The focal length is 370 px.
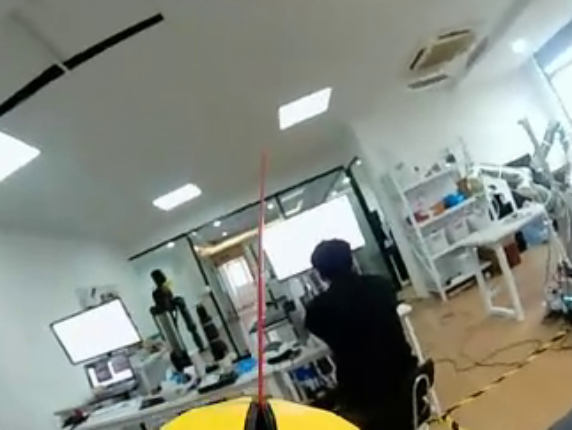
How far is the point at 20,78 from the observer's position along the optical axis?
1523mm

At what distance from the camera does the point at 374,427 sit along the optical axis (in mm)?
1341

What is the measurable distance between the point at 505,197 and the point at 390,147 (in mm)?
1855

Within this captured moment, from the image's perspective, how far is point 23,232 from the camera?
334.7cm

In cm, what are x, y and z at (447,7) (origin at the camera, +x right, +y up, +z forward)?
(145.8, 186.2, 274.5)

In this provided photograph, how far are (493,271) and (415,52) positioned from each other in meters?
2.77

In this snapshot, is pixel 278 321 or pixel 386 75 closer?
pixel 278 321

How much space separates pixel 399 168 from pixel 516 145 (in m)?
2.05

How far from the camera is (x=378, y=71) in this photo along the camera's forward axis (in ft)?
11.94

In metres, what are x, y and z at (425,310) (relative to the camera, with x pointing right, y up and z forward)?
(1.714, -1.133, 4.210)

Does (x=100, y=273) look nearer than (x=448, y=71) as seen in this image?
No

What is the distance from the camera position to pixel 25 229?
339.7 centimetres

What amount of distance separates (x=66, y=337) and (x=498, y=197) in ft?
17.57

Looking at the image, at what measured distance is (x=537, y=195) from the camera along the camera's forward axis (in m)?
2.21

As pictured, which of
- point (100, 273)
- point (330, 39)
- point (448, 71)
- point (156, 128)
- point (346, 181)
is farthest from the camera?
point (346, 181)

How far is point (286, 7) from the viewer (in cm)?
211.6

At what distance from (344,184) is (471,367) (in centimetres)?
398.0

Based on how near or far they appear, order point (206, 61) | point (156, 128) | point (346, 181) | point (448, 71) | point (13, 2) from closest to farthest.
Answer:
1. point (13, 2)
2. point (206, 61)
3. point (156, 128)
4. point (448, 71)
5. point (346, 181)

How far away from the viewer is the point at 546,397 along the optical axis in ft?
4.79

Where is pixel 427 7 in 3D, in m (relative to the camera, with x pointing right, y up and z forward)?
(1.215, 1.759, 2.648)

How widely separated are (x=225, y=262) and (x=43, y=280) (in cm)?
245.4

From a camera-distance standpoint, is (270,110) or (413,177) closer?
(270,110)

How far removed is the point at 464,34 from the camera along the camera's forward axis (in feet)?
10.94
